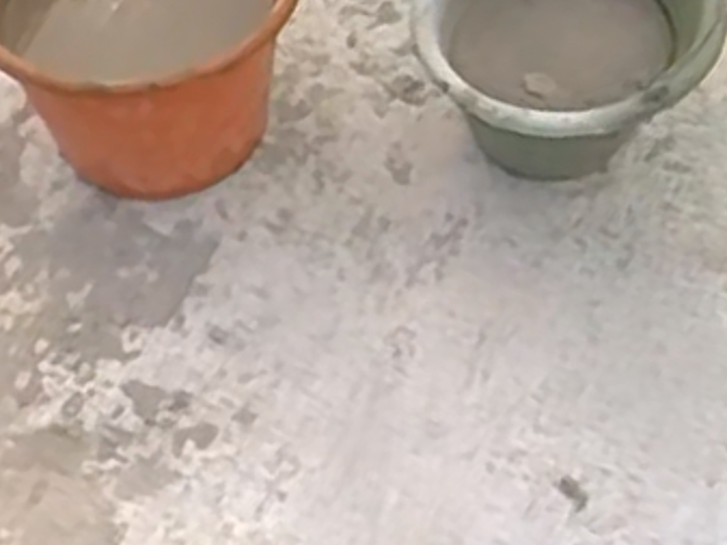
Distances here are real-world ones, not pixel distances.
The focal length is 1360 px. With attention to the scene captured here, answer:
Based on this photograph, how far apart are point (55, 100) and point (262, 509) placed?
0.357 metres

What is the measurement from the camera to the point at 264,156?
122.9 cm

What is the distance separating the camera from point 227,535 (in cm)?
104.3

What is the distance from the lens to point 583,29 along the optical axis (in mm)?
1182

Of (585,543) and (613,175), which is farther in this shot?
(613,175)

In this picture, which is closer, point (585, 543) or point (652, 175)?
point (585, 543)

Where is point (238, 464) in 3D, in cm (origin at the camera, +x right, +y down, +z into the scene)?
(-9.6, 14.7, 107.5)

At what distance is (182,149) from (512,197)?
290mm

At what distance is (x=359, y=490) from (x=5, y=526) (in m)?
0.262

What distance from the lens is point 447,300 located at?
114.1 centimetres

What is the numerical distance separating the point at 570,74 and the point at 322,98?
238mm

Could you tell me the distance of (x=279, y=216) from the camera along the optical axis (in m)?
1.195

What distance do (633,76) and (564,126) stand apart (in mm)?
158

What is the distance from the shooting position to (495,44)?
1.174 meters

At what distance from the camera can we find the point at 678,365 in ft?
3.655

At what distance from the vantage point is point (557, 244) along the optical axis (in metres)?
1.168

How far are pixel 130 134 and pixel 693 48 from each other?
0.465 meters

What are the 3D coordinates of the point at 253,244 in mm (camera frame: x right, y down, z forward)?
(-94, -25, 1182)

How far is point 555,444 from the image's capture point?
3.538ft

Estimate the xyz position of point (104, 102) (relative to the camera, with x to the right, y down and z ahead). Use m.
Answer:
(-0.200, -0.133, 1.057)
